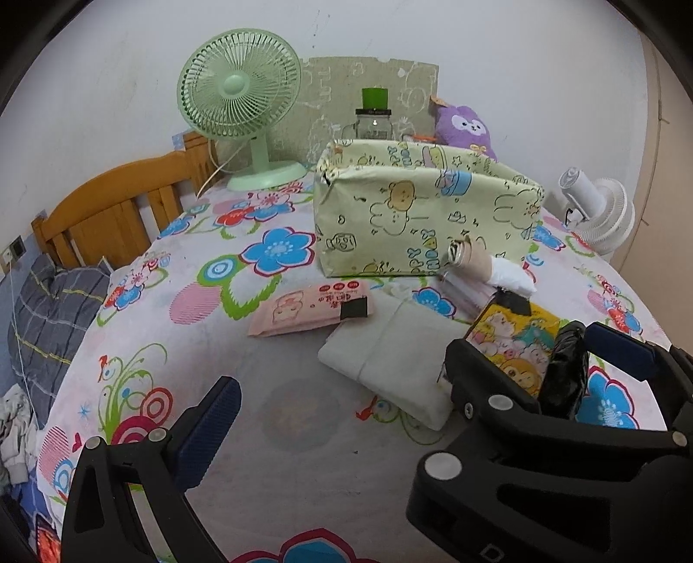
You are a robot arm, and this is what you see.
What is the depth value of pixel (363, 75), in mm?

It's 456 mm away.

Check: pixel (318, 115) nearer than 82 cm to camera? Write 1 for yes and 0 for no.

1

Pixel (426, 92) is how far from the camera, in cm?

Depth: 48.7 cm.

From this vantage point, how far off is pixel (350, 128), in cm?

54.8 cm from the camera.

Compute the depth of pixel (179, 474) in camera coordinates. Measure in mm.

Roughly 56 mm from the viewpoint.

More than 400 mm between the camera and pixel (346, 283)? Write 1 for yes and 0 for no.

0

